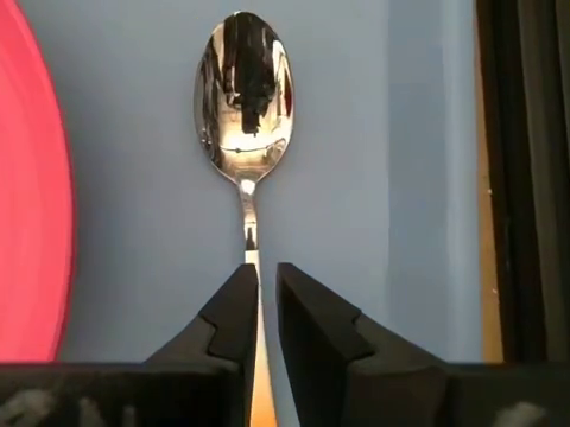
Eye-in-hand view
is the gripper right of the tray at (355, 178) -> no
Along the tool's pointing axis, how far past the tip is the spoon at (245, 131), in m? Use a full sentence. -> Moving straight along its axis, the tool tip reaches the level of the spoon at (245, 131) after 0.029 m.
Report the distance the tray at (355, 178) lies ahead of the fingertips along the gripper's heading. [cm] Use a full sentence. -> Looking down the gripper's axis, the fingertips are behind the tray at (355, 178) by 3.4 cm.
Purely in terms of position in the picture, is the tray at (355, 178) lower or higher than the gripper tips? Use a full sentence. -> The tray at (355, 178) is higher in the picture.
